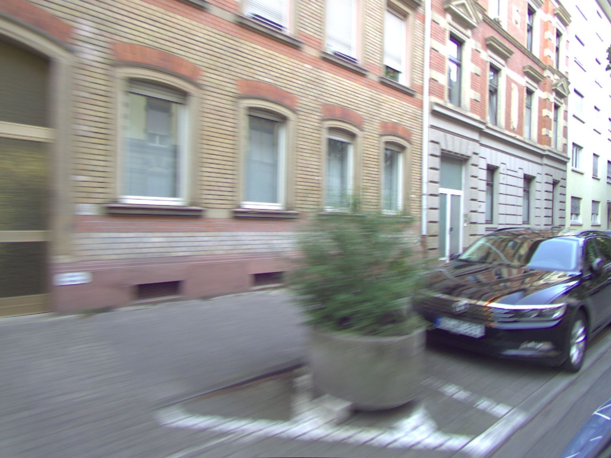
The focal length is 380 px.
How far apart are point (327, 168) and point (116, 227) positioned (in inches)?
199

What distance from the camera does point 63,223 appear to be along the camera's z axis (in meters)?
5.04

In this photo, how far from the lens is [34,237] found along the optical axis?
197 inches

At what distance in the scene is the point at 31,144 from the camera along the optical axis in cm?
495

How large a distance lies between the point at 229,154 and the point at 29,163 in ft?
9.59

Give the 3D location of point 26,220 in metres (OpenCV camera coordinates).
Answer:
(-3.66, -0.11, 4.93)

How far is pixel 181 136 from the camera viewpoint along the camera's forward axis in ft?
20.6

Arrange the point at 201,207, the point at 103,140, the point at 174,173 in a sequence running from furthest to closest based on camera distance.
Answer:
the point at 174,173 > the point at 201,207 > the point at 103,140

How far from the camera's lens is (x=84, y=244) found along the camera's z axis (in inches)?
206

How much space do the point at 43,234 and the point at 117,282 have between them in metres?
1.13

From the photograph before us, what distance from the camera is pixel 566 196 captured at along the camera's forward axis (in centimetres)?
1874

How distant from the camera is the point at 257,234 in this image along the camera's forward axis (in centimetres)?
711

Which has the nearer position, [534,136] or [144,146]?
[144,146]

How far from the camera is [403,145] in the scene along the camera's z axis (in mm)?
10340

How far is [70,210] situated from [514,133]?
49.7ft

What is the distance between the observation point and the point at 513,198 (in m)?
14.9

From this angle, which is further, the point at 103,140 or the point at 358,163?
the point at 358,163

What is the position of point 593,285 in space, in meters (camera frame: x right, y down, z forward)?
(3.24, 0.61, 4.31)

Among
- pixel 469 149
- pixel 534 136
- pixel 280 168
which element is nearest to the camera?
pixel 280 168

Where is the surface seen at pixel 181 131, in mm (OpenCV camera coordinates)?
(-2078, -1561, 6293)

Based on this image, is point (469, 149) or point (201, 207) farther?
point (469, 149)

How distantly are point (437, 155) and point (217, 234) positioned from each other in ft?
23.4

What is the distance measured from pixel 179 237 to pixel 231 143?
184 centimetres
